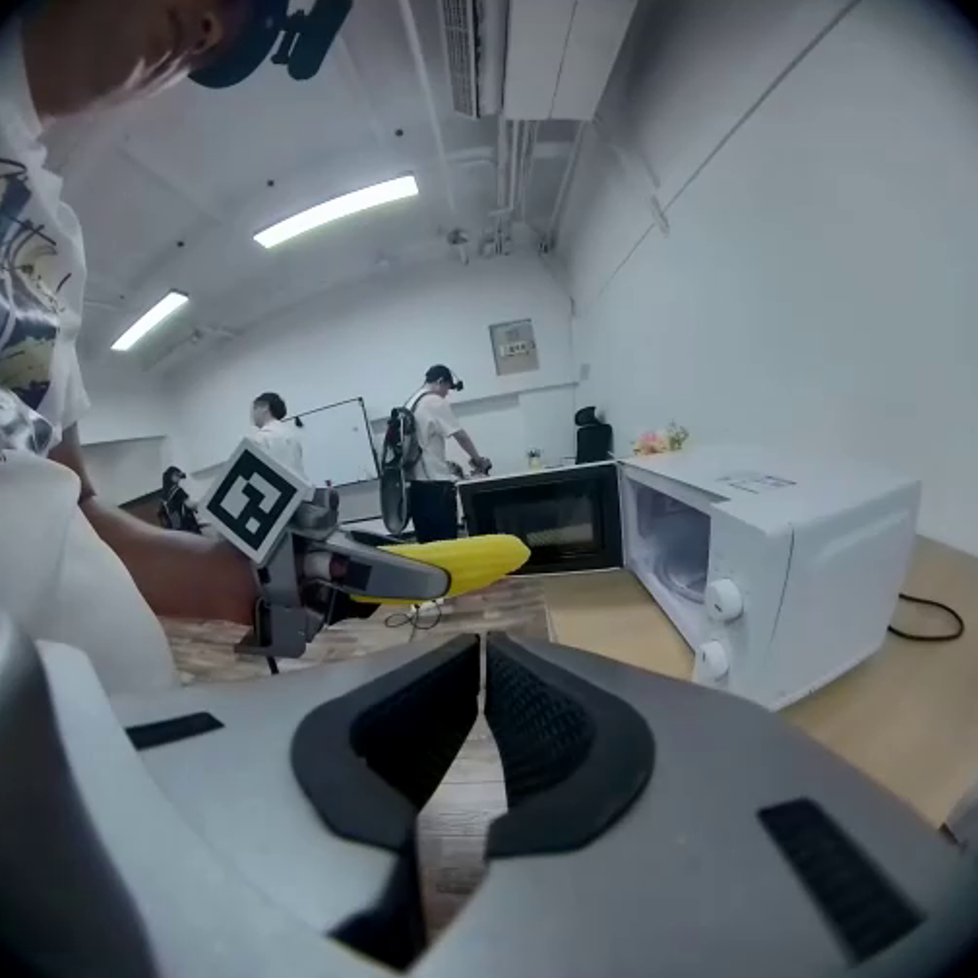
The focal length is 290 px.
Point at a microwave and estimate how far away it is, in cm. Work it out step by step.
Position in the image: (566, 510)
Edges: (469, 530), (621, 513)
Size in the image = sqrt((621 - 469)^2 + (530 - 513)^2) = 153 px
Actual size: about 33.8 cm
Depth = focal length * actual size / size in the image = 290 * 33.8 / 153 = 64.1 cm
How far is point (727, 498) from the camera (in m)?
0.245
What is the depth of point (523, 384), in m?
3.054
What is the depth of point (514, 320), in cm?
289.1
